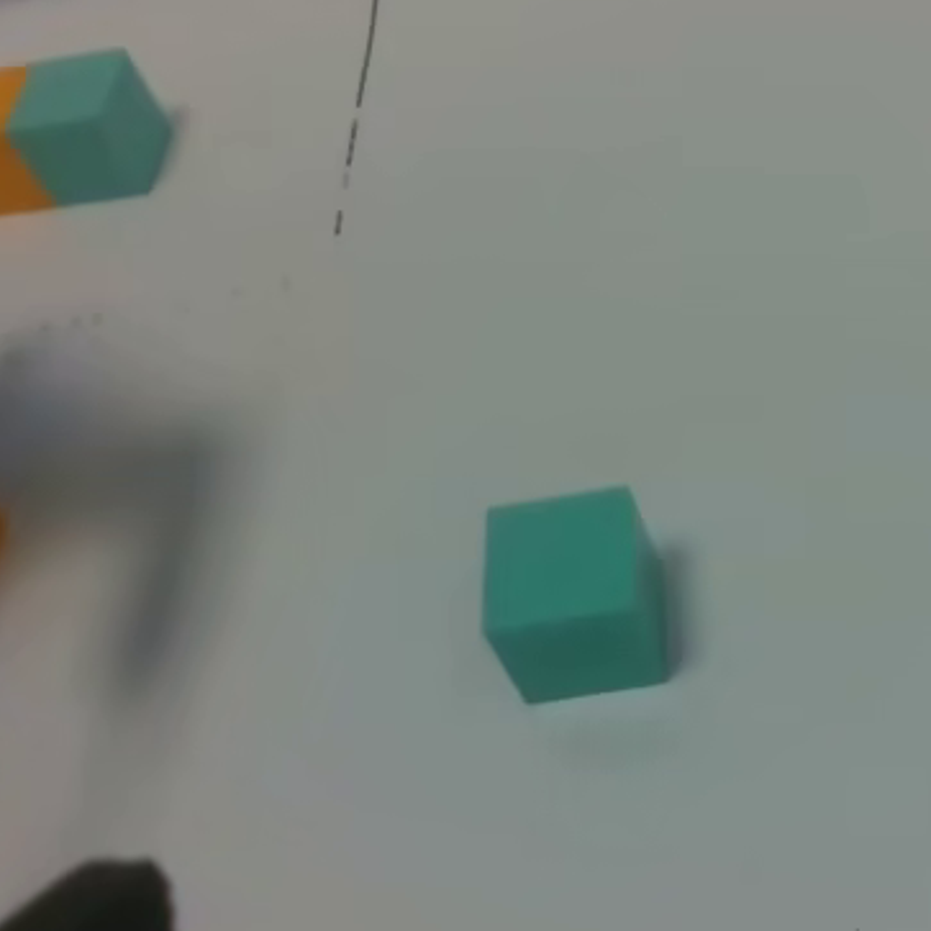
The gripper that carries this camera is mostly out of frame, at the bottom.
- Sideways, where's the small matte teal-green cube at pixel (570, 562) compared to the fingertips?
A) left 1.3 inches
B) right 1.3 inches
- A
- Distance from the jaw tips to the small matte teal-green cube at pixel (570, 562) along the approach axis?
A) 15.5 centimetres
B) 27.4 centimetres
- B
